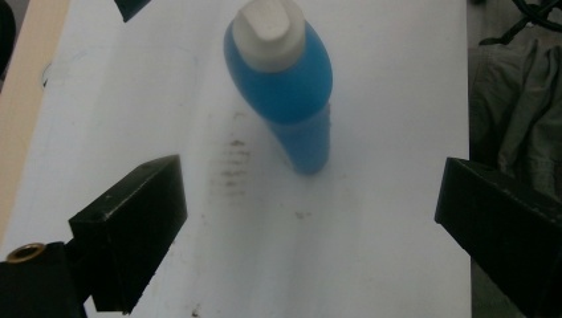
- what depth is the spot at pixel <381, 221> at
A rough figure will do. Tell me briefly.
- The camera sees the spot at pixel <381, 221> at a depth of 11 in.
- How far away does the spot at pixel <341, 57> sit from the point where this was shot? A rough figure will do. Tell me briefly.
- Looking through the camera, the spot at pixel <341, 57> is about 13 in away.
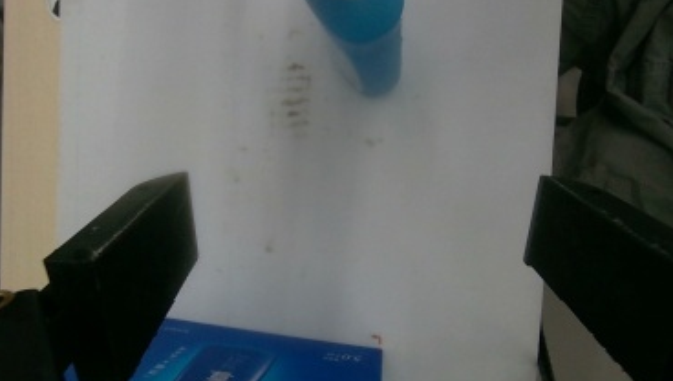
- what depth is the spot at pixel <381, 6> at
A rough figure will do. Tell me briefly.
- The camera sees the spot at pixel <381, 6> at a depth of 8 in.
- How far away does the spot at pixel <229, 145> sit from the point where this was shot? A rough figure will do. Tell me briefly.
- Looking through the camera, the spot at pixel <229, 145> is about 16 in away.
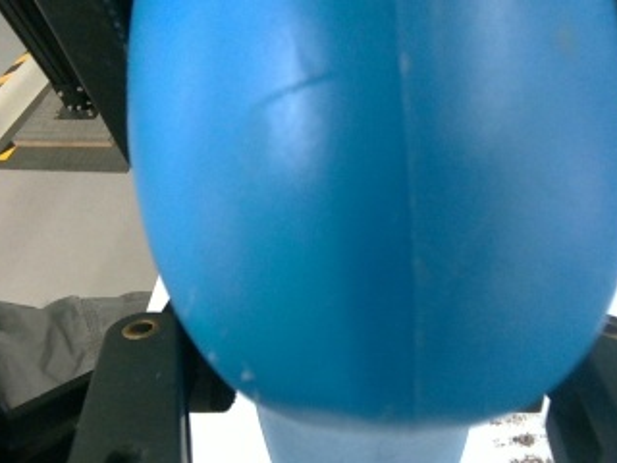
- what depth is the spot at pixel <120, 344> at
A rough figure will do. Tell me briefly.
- The camera sees the spot at pixel <120, 344> at a depth of 3 in.
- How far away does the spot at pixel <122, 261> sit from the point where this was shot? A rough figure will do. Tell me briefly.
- Looking through the camera, the spot at pixel <122, 261> is about 44 in away.
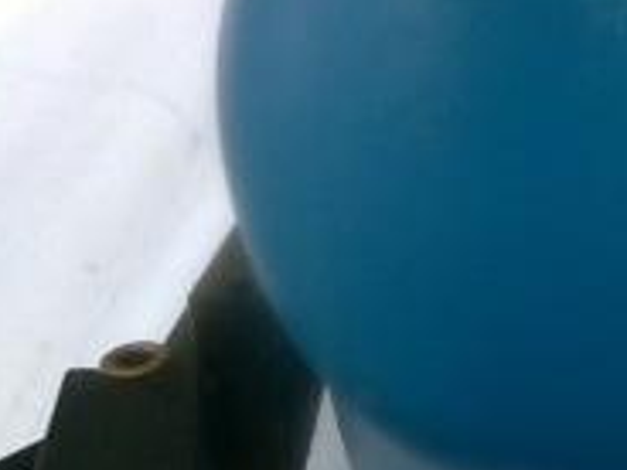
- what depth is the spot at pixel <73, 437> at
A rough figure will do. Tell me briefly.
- The camera sees the spot at pixel <73, 437> at a depth of 3 in.
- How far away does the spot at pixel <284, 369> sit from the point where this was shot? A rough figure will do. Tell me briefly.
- Looking through the camera, the spot at pixel <284, 369> is about 3 in away.
